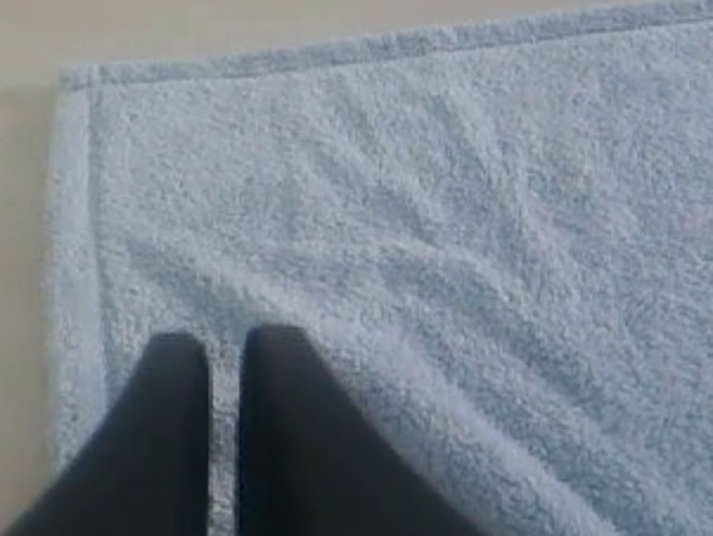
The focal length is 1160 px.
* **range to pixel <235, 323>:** 38.3 centimeters
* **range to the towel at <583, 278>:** 39.3 centimeters
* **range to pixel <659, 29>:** 51.5 centimeters
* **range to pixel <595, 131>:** 45.6 centimeters
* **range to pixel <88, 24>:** 54.9 centimeters
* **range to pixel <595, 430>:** 35.2 centimeters
